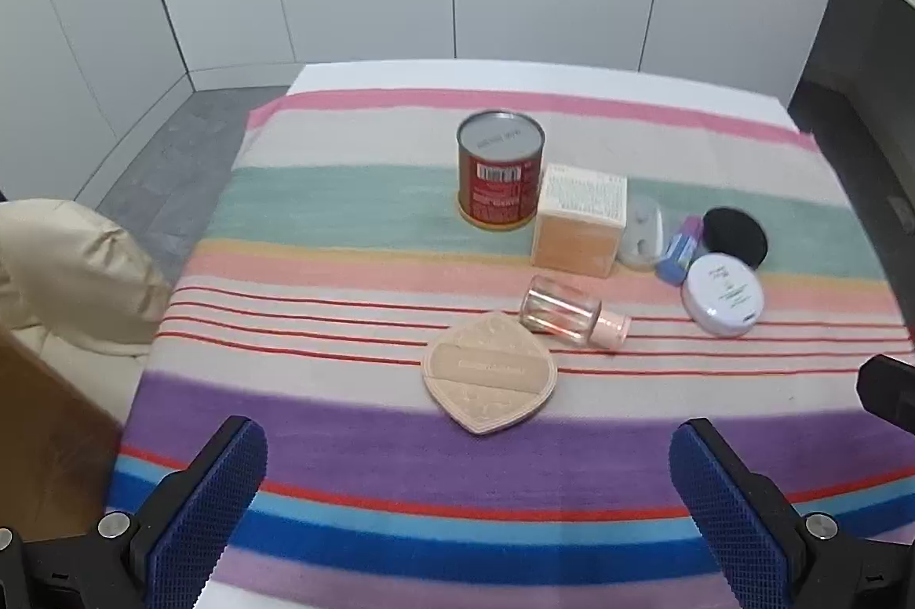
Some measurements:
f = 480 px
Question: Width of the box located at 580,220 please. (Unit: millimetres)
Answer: Roughly 51mm.

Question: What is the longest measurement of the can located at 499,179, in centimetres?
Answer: close to 8.1cm

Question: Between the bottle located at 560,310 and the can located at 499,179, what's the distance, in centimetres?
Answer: It comes to 8.9cm.

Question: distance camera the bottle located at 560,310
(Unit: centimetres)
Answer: I'd say 26.3cm.

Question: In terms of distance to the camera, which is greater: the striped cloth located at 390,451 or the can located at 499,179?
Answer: Farther: the can

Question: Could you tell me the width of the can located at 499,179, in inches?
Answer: 2.0in or so.

